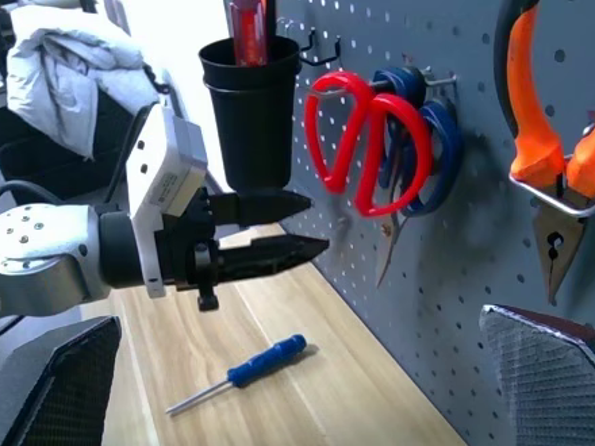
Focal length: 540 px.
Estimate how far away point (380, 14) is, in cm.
33.9
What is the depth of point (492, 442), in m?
0.39
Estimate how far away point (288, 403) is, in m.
0.50
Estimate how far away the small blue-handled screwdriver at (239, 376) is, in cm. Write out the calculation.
Physical size ≈ 15.0 cm
Edge pixels: (170, 414), (305, 341)
Size in pixels = √((305 - 170)² + (414 - 341)²) = 153 px
Depth = focal length · physical size / size in pixels = 540 · 15.0 / 153 = 52.9 cm
